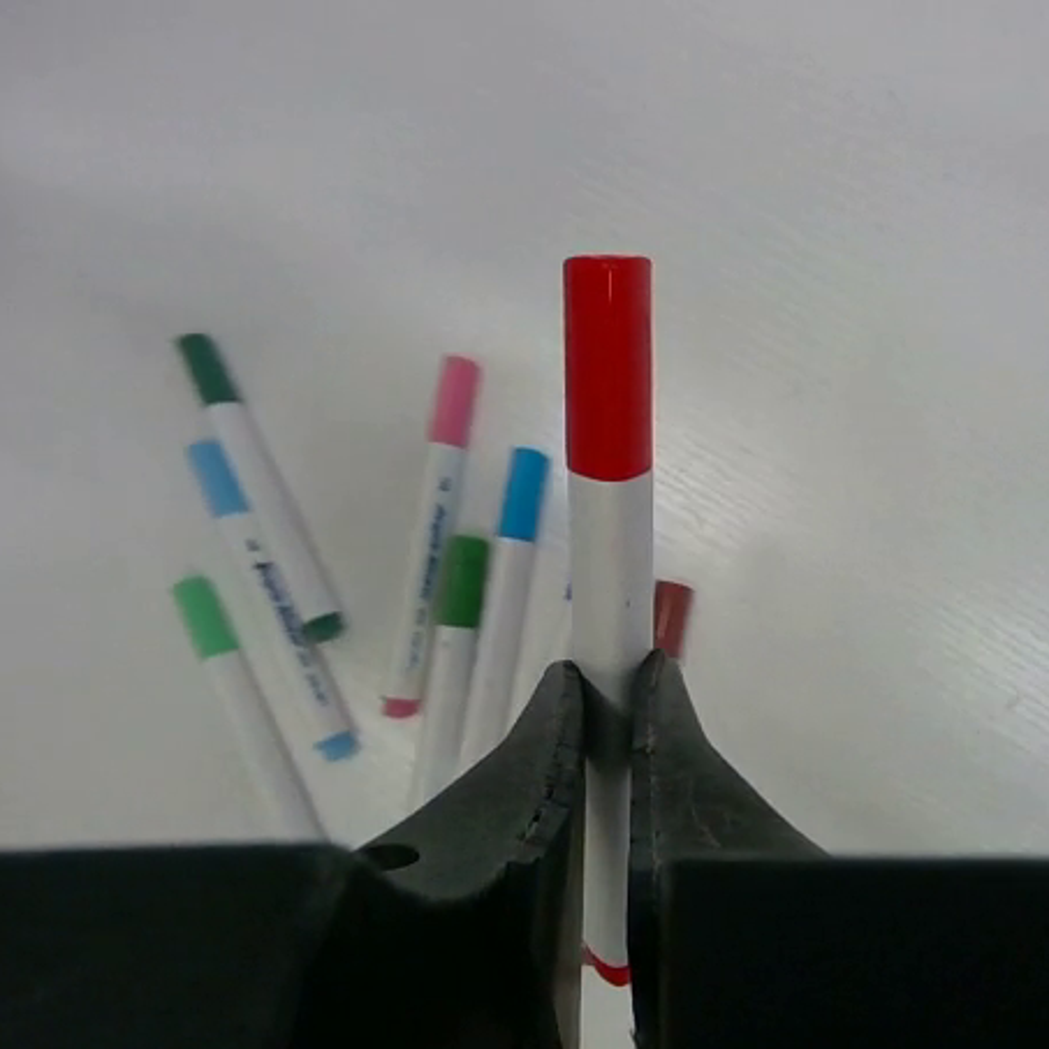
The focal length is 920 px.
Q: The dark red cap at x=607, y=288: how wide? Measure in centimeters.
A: 1.2 centimeters
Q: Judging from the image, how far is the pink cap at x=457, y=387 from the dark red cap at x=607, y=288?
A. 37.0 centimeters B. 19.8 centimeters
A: B
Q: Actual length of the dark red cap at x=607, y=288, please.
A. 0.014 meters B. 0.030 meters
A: B
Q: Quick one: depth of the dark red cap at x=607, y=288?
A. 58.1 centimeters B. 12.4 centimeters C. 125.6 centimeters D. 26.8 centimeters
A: B
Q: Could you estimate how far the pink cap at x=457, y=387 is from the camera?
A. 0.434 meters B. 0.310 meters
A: B
